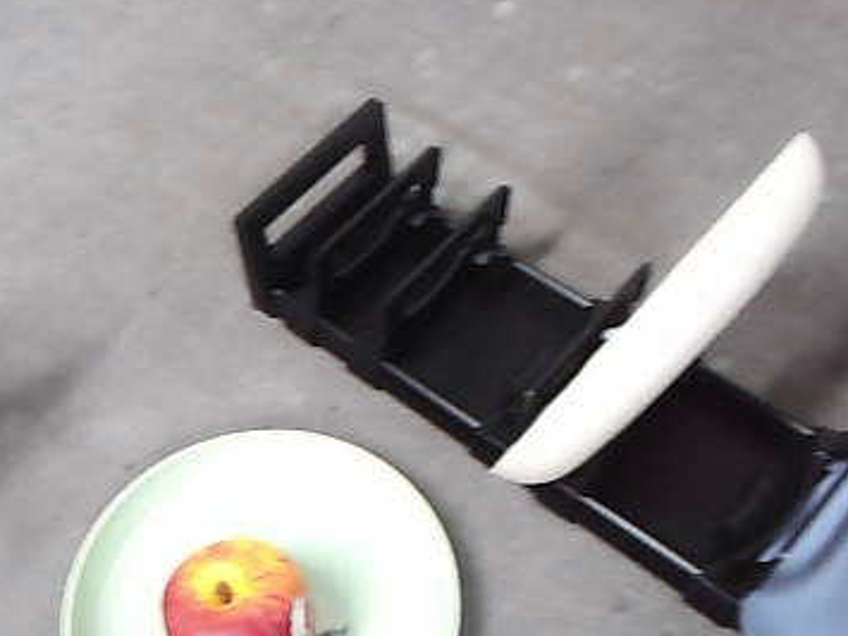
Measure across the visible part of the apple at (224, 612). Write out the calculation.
True size ≈ 6.8 cm
Endpoints: (169, 632), (304, 585)
Size in the image = √((304 - 169)² + (632 - 585)²) = 143 px
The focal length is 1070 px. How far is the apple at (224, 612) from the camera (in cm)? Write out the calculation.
Depth = focal length × true size / size in the image = 1070 × 6.8 / 143 = 50.9 cm
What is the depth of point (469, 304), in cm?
63.3
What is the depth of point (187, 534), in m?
0.584
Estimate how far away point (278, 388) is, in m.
0.634
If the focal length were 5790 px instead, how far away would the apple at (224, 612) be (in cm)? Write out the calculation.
Depth = focal length × true size / size in the image = 5790 × 6.8 / 143 = 275.3 cm
